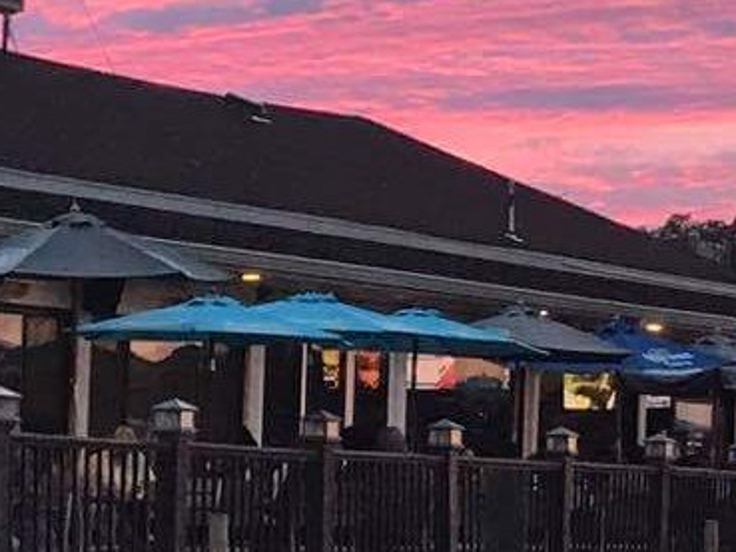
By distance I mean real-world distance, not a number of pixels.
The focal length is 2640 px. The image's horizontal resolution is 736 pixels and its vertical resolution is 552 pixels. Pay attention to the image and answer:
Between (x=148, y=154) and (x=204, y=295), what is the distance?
6.67m

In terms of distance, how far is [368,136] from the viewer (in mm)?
38895

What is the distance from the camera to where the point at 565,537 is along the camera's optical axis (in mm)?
20733

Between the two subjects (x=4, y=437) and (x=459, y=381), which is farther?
(x=459, y=381)

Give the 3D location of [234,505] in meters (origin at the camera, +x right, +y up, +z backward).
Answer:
(-0.89, -1.52, -17.56)

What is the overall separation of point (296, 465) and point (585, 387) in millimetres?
13623

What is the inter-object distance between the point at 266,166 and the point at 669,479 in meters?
11.7

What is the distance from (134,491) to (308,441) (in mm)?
1963

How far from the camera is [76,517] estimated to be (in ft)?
53.2

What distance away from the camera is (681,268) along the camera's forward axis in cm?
3867

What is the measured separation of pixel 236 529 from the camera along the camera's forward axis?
17573 mm

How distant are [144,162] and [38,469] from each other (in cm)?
1438

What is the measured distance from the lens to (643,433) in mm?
32907

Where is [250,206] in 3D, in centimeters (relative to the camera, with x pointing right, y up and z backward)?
(-131, 78, -2949)

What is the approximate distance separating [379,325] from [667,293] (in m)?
11.6

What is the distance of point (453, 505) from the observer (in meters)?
19.5

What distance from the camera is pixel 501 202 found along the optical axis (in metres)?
37.6

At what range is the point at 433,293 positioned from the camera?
2616 cm

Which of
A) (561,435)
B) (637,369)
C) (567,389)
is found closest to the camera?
(561,435)

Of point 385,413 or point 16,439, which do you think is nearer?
point 16,439

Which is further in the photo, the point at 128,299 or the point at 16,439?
the point at 128,299

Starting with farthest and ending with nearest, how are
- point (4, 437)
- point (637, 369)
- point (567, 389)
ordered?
point (567, 389), point (637, 369), point (4, 437)

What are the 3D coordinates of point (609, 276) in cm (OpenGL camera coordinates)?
(321, 0, -3495)
